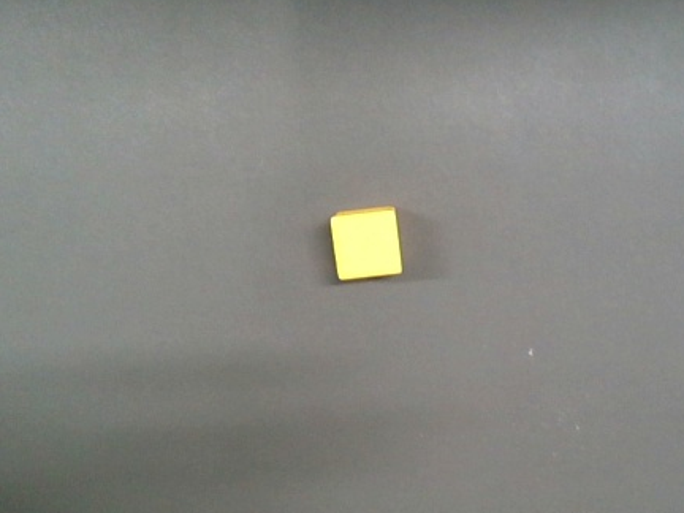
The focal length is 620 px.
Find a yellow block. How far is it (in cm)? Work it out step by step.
Pixel: (364, 235)
Edges: (362, 209), (370, 278)
Size in pixels = √((370 - 362)² + (278 - 209)²) = 69 px
True size ≈ 5.4 cm
Distance from the camera = focal length · true size / size in pixels = 620 · 5.4 / 69 = 48.5 cm
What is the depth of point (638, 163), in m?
0.52
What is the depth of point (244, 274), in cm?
53.3
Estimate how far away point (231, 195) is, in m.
0.52
